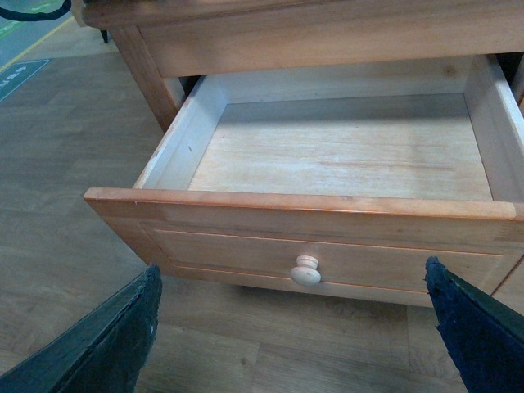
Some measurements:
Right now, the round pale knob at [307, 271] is 15.9 cm from the gripper tips.
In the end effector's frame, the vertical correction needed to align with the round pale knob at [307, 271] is 10.5 cm down.
